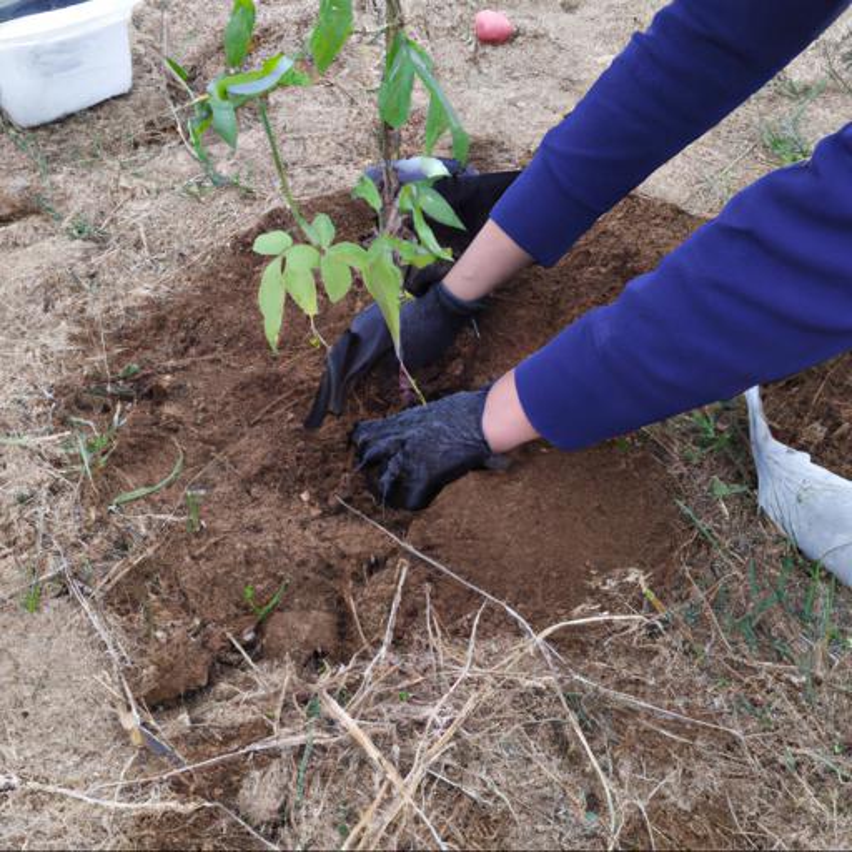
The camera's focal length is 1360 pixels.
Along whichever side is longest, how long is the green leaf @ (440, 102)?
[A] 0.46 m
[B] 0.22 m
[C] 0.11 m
C
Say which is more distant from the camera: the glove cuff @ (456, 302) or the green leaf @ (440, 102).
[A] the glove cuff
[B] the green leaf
A
